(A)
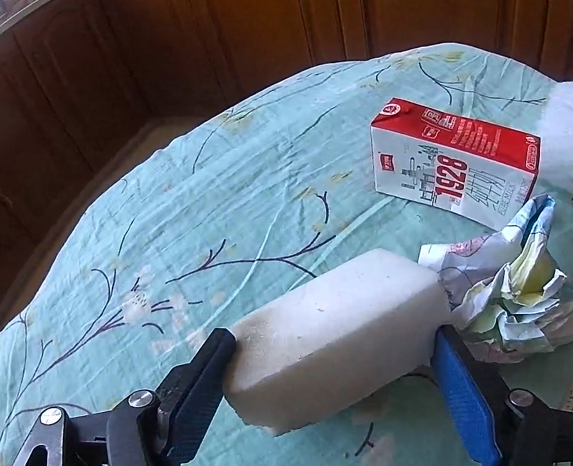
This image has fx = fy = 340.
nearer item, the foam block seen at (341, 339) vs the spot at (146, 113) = the foam block seen at (341, 339)
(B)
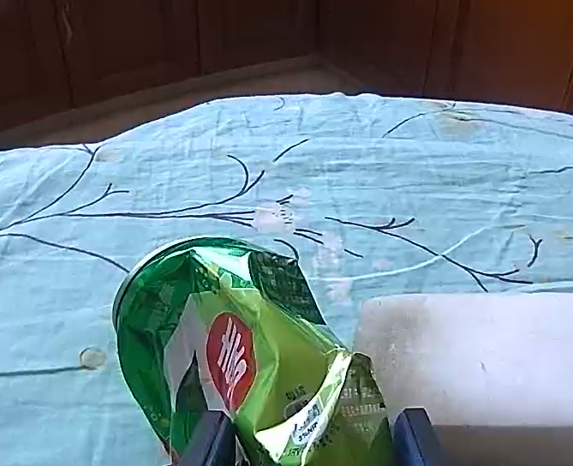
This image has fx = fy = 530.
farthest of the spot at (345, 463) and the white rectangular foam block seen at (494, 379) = the white rectangular foam block seen at (494, 379)
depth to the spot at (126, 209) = 246mm
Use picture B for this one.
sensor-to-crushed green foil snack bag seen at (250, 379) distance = 107mm
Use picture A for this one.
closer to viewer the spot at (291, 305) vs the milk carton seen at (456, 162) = the spot at (291, 305)
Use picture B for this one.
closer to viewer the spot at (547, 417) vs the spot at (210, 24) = the spot at (547, 417)
